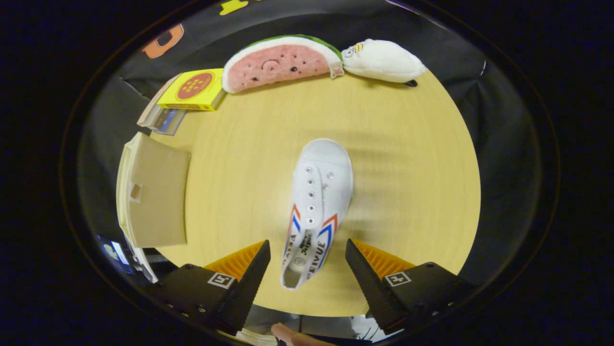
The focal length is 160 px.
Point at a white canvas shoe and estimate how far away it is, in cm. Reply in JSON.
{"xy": [303, 263], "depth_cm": 17.1}
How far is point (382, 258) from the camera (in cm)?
10.0
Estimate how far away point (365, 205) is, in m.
0.227
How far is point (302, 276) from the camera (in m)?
0.159
